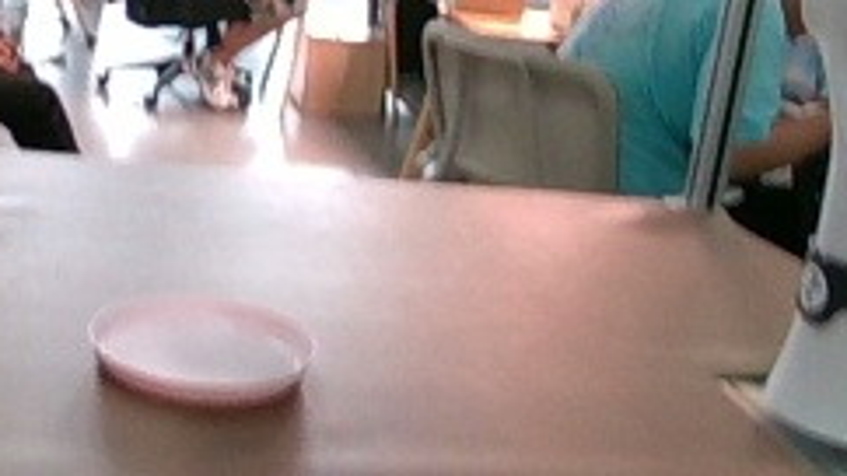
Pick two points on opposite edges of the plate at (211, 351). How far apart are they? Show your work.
Physical size ≈ 17.5 cm
Opposite edges: (96, 353), (309, 353)
Apparent size = 309 - 96 = 213 px
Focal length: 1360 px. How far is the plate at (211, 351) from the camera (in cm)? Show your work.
Distance = focal length * physical size / apparent size = 1360 * 17.5 / 213 = 111.7 cm
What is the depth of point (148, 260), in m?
1.336
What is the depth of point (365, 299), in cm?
129.0
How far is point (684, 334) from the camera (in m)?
1.290
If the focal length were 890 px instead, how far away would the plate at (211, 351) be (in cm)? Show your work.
Distance = focal length * physical size / apparent size = 890 * 17.5 / 213 = 73.1 cm
